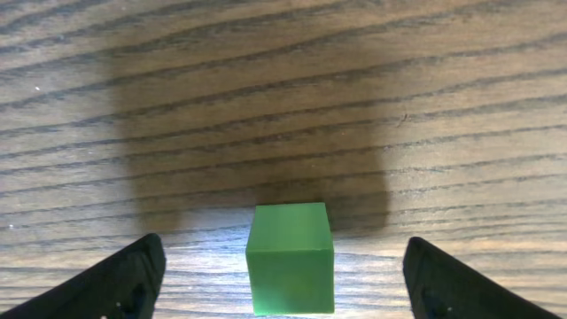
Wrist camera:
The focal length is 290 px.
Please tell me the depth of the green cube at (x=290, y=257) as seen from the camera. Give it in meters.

It's about 0.086 m away.

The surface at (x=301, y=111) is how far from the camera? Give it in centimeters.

Roughly 10.1 cm from the viewpoint.

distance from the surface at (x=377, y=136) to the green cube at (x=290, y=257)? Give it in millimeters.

About 51 mm apart.

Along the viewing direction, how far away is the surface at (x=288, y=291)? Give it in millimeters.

It's roughly 90 mm from the lens.

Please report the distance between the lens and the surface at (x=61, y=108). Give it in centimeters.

I'd say 10.4 cm.

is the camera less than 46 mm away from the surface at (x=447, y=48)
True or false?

False.

